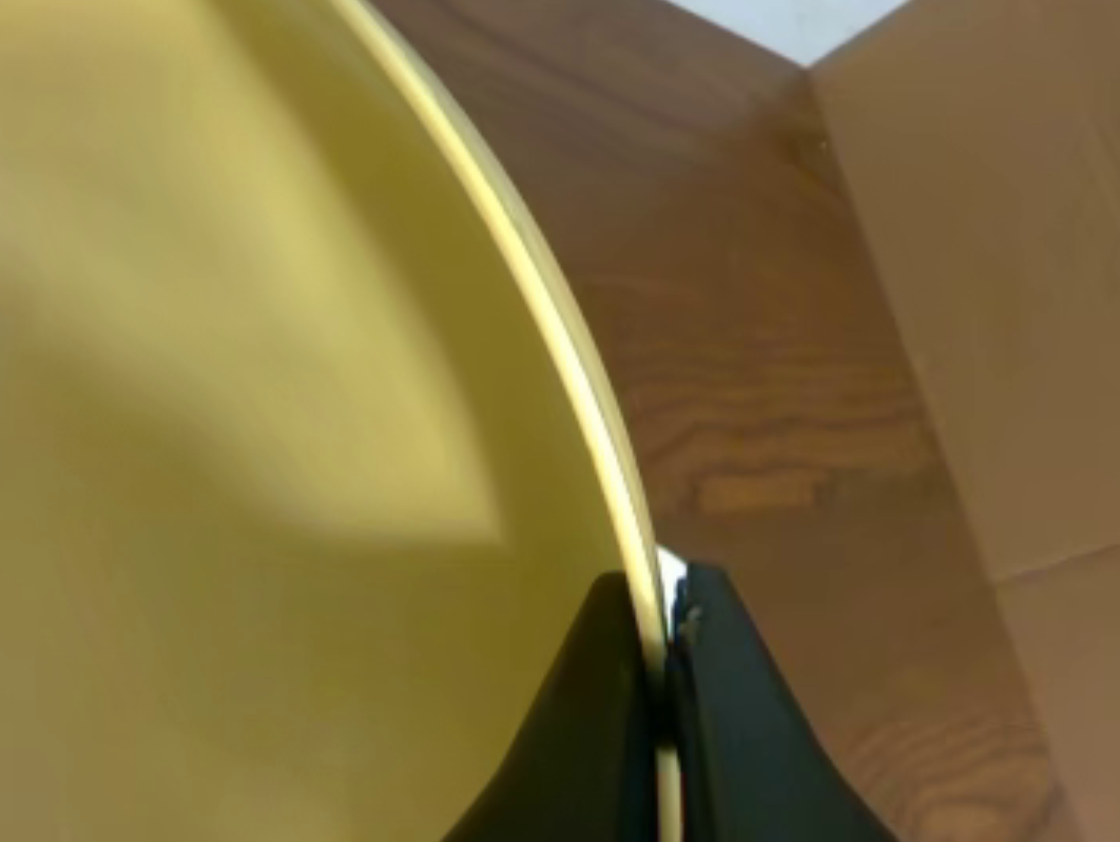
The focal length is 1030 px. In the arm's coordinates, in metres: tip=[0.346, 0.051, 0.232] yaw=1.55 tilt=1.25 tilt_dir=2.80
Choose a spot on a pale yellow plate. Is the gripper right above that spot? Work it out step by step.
Pale yellow plate: pixel (140, 498)
Spot straight below the gripper: (457, 713)
Error right in the image ≈ -0.032 m
Error up in the image ≈ 0.020 m
Image right, in the arm's axes = (cos(yaw), sin(yaw)) = (cos(1.55), sin(1.55)) = (0.021, 1.000)
Image up, in the arm's axes = (-sin(yaw), cos(yaw)) = (-1.000, 0.021)
Move = error right × image right + error up × image up = -0.032 × (0.021, 1.000) + 0.020 × (-1.000, 0.021) = (-0.021, -0.032) m
Target = tip + move = (0.346, 0.051) + (-0.021, -0.032) = (0.325, 0.019) m
Distance to move = √((-0.021)² + (-0.032)²) = 0.038 m
Lined up (within 0.02 m)? 0.038 ≥ 0.02, so no
